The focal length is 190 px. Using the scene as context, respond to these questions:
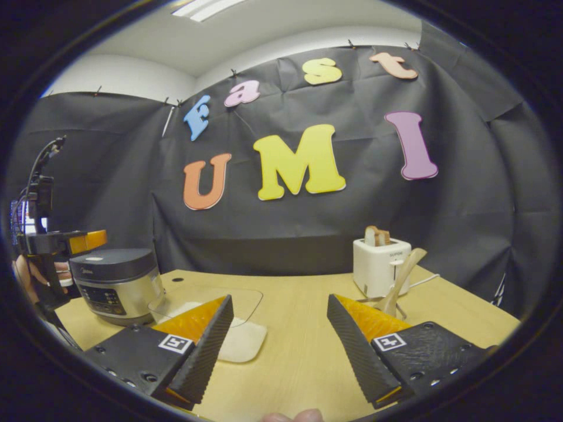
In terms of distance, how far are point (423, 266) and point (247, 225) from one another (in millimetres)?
761

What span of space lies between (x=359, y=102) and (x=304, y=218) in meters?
0.629

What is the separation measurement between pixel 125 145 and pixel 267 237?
119.4cm

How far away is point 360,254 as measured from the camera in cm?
53.0

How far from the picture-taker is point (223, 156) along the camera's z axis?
0.915 metres

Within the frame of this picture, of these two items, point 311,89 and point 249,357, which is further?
point 311,89

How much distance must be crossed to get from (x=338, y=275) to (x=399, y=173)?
19.12 inches

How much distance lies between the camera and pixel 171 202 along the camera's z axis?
0.992m

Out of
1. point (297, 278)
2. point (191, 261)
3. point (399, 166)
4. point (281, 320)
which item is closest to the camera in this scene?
point (281, 320)

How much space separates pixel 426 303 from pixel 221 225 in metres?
0.853

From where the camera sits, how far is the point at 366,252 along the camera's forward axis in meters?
0.470

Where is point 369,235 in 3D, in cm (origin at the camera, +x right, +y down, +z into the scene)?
(27.1, 8.0, 54.2)

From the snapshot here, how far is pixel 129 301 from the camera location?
0.942 ft

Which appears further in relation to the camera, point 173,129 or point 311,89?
point 173,129

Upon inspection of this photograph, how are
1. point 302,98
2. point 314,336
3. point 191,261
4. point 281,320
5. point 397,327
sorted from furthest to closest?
point 191,261 > point 302,98 > point 281,320 > point 314,336 > point 397,327

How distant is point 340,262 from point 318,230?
16.7 cm

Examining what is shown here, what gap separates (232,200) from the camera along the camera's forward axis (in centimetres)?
85.2

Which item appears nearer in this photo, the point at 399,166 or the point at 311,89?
the point at 399,166

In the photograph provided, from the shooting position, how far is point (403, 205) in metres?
0.592

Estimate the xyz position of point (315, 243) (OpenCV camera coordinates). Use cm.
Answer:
(13.0, 13.6, 70.6)

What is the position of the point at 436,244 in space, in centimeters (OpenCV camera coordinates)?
(59.4, 12.3, 54.8)

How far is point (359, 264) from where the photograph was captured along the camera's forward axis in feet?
1.748

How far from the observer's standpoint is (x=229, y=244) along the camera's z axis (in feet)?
2.749
